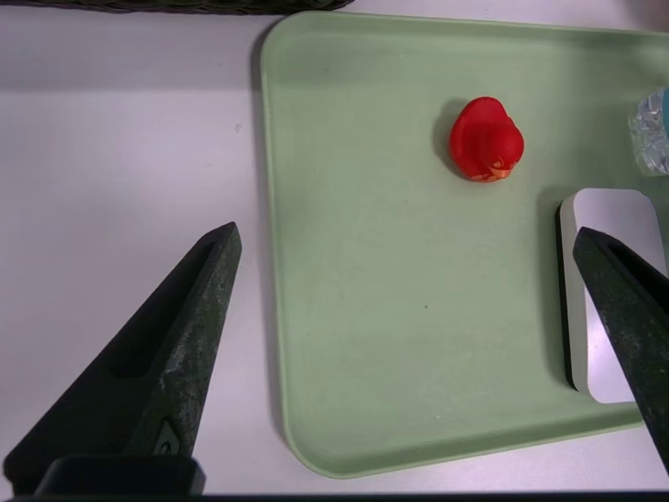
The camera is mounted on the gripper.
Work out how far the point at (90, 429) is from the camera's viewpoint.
2.7 in.
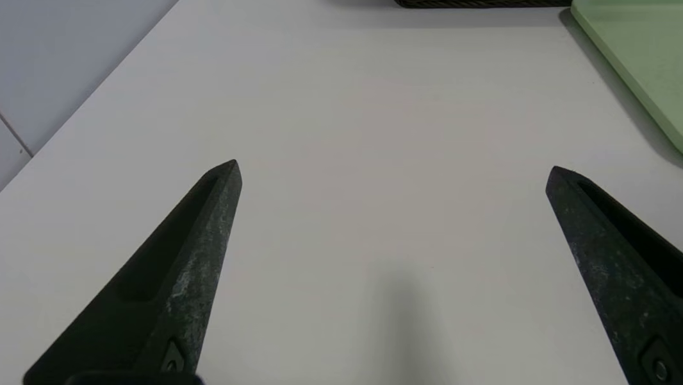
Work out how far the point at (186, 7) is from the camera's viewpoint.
18.7 in.
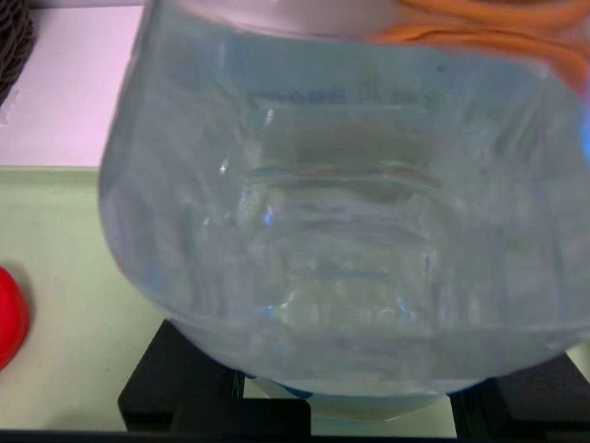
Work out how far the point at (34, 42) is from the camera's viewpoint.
11.3 in.
